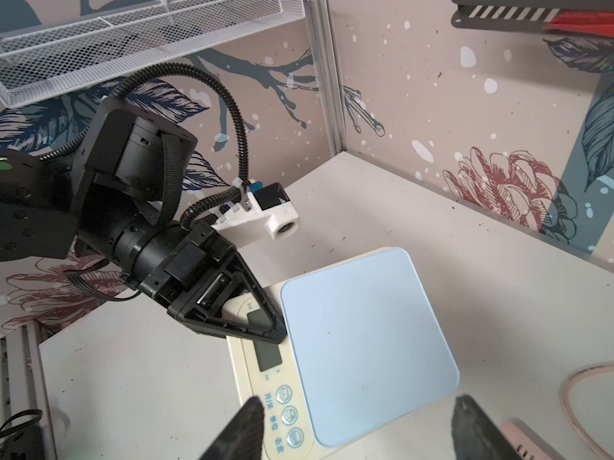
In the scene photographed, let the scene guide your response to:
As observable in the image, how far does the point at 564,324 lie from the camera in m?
0.375

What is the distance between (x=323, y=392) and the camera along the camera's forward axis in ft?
0.749

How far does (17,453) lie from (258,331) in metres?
0.422

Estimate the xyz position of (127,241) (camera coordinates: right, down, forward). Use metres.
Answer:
(-0.143, 0.009, 0.280)

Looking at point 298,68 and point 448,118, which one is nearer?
point 448,118

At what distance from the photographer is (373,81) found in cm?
69.1

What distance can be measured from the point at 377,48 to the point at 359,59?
60 mm

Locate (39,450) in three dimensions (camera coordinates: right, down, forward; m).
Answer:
(-0.335, 0.263, 0.451)

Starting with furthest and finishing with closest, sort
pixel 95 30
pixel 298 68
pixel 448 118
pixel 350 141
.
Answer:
pixel 350 141, pixel 298 68, pixel 448 118, pixel 95 30

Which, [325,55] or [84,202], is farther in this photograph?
[325,55]

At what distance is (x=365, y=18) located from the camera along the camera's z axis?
2.083ft

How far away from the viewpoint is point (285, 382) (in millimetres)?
245

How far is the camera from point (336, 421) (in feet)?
0.720

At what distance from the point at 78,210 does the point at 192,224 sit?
7.7 centimetres

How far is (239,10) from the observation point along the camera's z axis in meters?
0.587

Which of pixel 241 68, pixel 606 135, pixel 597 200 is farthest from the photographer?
pixel 241 68

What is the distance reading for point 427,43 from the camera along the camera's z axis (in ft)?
1.801

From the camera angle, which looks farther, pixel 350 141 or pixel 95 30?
pixel 350 141

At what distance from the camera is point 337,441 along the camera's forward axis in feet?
0.708

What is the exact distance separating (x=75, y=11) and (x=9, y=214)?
41.3 centimetres

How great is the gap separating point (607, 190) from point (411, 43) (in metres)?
0.416

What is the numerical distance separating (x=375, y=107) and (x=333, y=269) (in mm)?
564

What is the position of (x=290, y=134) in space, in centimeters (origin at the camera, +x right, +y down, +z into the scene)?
(-3.5, -22.2, 79.4)
